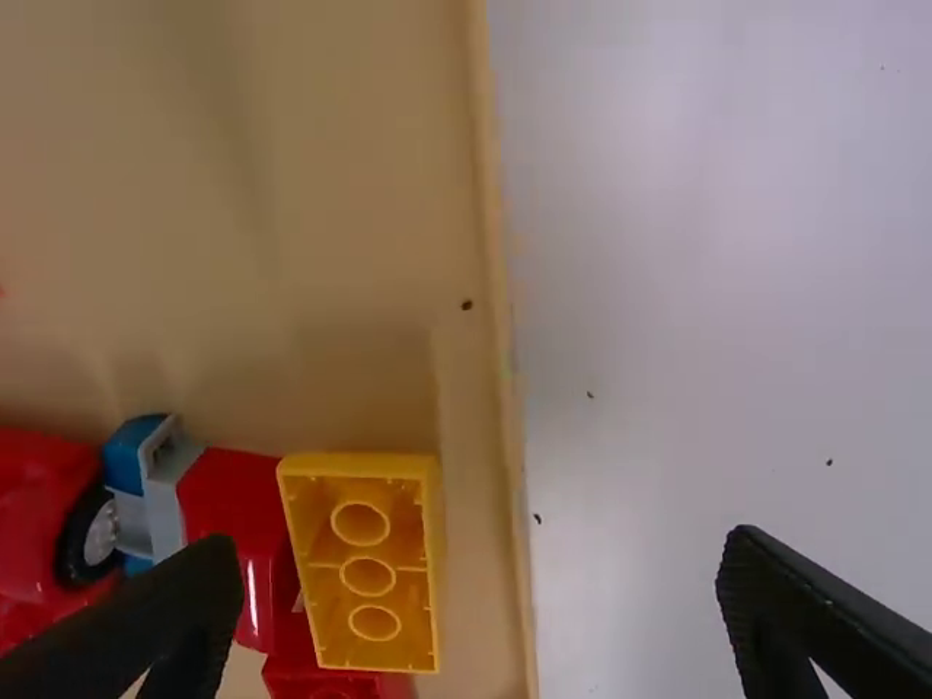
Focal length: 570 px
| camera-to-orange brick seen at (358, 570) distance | 14 centimetres |
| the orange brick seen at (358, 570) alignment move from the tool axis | left 3 centimetres, down 3 centimetres |
